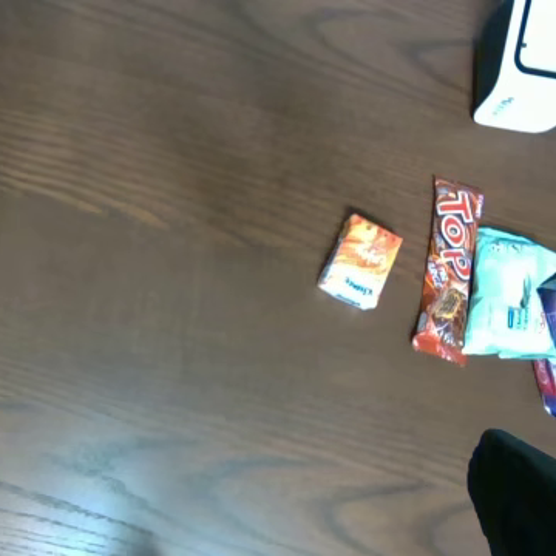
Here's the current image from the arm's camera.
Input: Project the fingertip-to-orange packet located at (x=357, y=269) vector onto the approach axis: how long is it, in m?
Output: 0.343 m from the fingertips.
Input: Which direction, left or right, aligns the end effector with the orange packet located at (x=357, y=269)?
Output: Right, I think.
